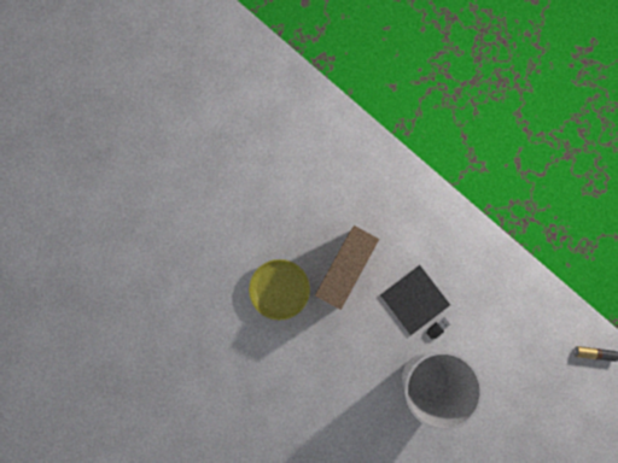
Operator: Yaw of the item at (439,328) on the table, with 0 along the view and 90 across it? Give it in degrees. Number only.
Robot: 49
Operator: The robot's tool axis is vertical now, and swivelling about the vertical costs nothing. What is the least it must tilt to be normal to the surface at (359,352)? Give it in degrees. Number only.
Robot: 0
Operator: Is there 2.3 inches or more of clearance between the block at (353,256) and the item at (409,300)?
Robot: No.
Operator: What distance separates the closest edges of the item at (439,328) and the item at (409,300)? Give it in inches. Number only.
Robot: 0.2
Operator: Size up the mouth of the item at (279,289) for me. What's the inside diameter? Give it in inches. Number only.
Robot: 2.9
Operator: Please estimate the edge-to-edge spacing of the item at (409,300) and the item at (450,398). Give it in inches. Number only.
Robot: 1.0
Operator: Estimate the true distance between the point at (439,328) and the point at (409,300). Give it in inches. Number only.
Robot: 2.0
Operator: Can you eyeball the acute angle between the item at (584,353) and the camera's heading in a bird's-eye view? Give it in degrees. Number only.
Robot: 85
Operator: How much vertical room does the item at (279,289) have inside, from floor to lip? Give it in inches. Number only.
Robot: 0.4
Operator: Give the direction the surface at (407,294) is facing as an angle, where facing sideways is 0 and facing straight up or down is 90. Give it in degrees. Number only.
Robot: 90
